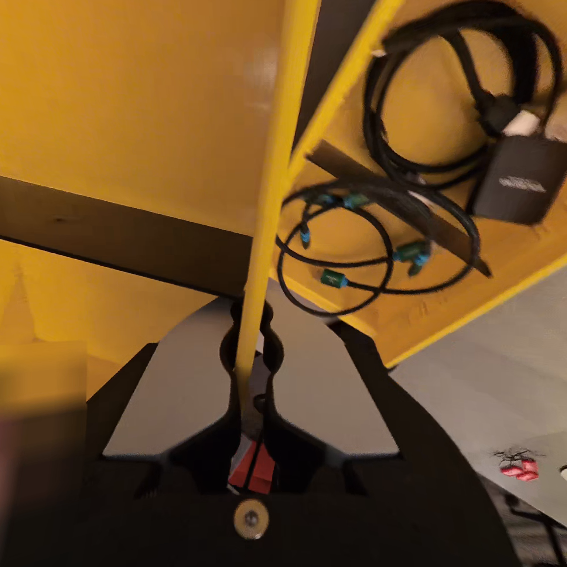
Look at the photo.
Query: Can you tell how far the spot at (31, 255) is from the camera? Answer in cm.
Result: Roughly 18.1 cm from the viewpoint.
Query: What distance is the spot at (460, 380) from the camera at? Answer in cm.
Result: About 47.8 cm.
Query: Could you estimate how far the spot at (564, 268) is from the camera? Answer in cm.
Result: Somewhere near 35.0 cm.
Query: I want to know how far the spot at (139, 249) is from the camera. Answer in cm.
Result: Roughly 12.2 cm from the viewpoint.
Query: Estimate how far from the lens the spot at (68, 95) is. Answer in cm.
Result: About 14.9 cm from the camera.
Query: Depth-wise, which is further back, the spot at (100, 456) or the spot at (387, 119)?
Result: The spot at (387, 119), I'd say.
